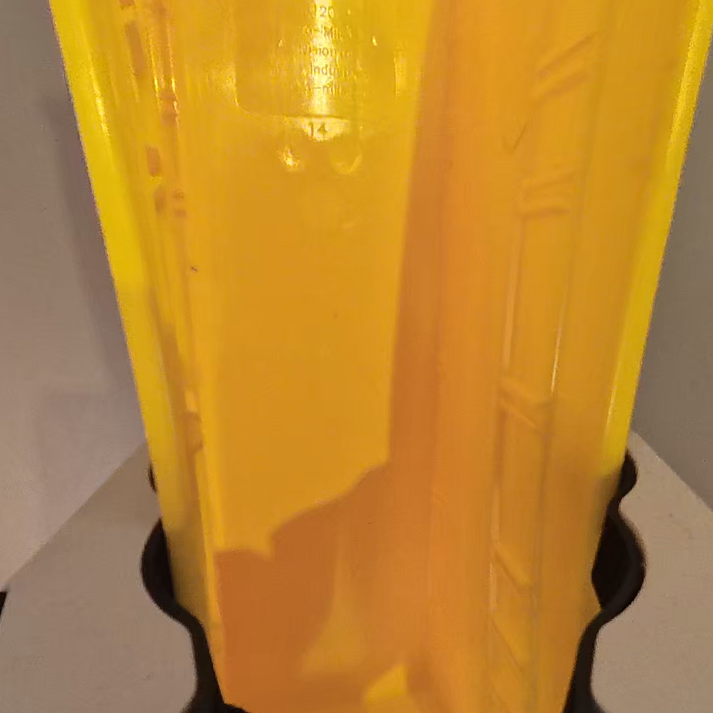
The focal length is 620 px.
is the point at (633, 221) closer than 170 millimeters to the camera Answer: Yep
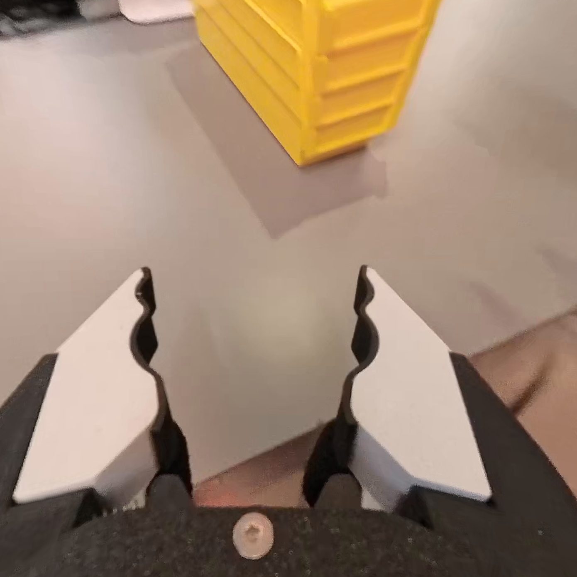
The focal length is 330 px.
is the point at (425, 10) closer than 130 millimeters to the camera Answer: Nope
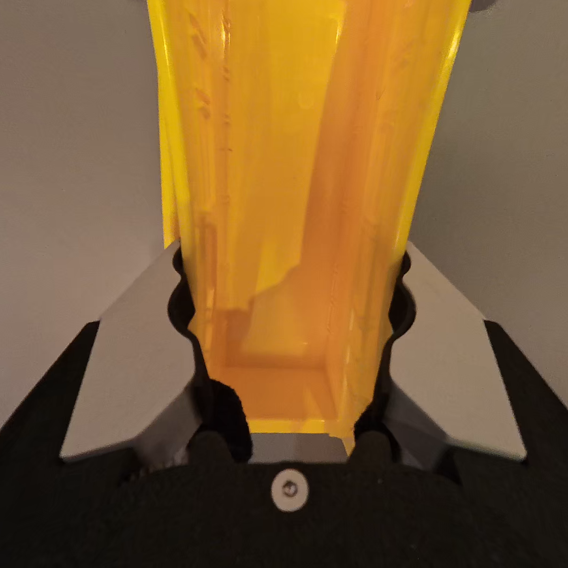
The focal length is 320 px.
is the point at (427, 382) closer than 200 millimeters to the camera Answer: Yep
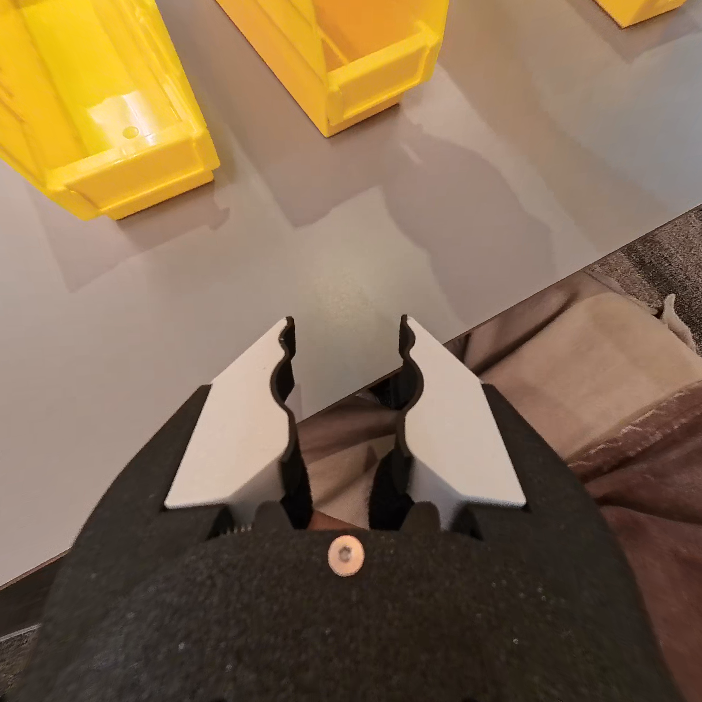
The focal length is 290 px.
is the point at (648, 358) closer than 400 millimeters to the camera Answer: Yep
